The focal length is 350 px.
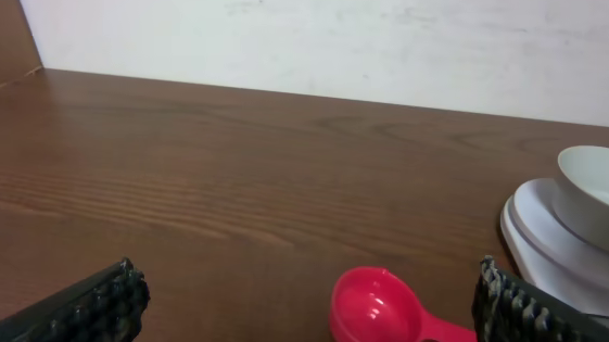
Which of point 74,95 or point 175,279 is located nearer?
point 175,279

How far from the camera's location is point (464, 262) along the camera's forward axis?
0.313 meters

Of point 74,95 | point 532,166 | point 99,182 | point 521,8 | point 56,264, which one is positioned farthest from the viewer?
point 74,95

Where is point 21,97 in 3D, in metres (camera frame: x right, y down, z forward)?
(-0.423, -0.110, 0.528)

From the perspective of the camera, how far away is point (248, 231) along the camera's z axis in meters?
0.328

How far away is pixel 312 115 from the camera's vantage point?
20.92 inches

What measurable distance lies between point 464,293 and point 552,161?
0.297 metres

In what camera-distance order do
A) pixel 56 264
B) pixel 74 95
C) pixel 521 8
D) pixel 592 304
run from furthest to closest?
1. pixel 74 95
2. pixel 521 8
3. pixel 56 264
4. pixel 592 304

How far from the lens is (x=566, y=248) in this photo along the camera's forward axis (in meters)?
0.280

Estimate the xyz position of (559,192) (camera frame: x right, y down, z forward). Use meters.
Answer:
(0.214, 0.018, 0.289)

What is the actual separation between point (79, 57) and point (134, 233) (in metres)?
0.428

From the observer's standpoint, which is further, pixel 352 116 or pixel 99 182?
pixel 352 116

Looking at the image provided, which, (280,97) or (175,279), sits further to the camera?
(280,97)

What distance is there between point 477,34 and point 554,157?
0.209 meters

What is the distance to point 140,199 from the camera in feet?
1.173

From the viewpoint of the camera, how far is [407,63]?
1.786ft

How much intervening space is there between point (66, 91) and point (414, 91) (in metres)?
0.551

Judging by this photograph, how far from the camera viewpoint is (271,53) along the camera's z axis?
1.824 ft

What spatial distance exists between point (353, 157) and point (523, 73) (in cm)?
32.6

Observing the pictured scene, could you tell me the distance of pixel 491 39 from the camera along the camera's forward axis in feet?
1.682

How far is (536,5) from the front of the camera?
1.583 ft

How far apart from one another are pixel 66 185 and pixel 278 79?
336 mm

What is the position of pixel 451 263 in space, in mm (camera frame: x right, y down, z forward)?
(130, 82, 311)
